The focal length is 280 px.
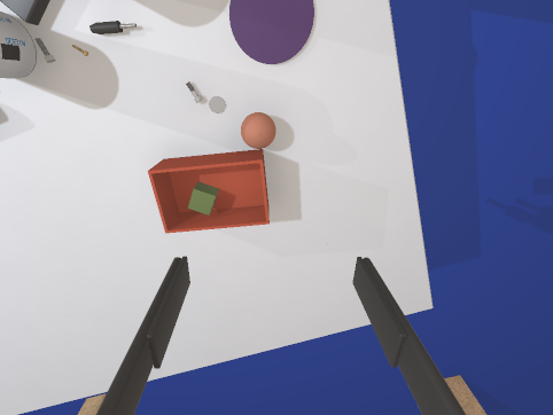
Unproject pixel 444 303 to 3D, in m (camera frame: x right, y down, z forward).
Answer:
(0.773, 0.443, 1.308)

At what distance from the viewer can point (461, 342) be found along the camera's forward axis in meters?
1.418

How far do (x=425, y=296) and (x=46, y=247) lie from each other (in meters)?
0.621

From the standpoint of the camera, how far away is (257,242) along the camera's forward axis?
16.86 inches

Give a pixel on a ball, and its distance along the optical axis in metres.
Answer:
(258, 130), 0.319 metres

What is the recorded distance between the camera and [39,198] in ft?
1.264

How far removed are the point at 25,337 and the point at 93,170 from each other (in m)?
0.380

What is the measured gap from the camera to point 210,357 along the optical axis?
0.528 meters

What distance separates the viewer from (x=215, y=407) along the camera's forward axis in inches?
62.05

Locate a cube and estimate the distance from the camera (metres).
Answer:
(203,198), 0.360 metres

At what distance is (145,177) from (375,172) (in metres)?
0.318

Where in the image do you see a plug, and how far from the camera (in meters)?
(110, 28), 0.300 meters

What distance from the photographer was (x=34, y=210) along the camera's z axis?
1.287 ft

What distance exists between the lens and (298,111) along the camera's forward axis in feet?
1.160

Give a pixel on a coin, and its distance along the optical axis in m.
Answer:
(217,104), 0.344 m

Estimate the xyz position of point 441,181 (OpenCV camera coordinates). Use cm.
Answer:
(61.0, -9.5, 106.3)

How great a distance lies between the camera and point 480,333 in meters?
1.395

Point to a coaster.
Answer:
(271, 13)

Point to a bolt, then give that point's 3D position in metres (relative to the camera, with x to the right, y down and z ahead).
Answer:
(194, 93), at (-0.099, -0.137, 0.333)
